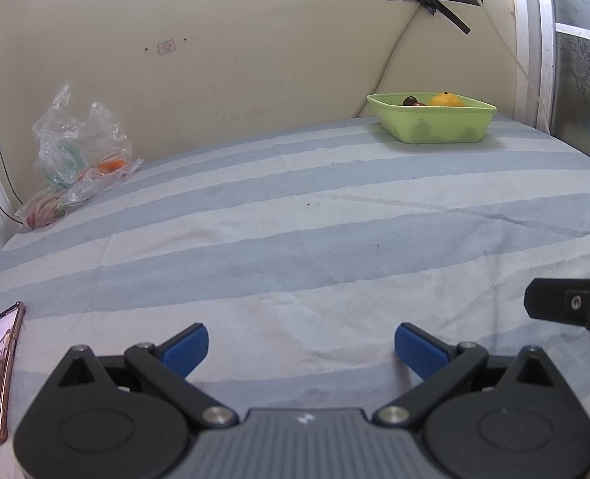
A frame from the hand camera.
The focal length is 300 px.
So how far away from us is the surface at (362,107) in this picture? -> It's roughly 543 millimeters from the lens.
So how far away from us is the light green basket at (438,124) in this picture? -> It's roughly 340 millimeters from the lens.
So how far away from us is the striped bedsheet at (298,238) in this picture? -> It's roughly 233 millimeters from the lens.
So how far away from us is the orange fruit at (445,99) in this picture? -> It's roughly 373 millimeters from the lens.
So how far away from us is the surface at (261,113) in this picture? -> It's roughly 533 millimeters from the lens.
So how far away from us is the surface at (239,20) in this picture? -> It's roughly 420 millimeters from the lens.
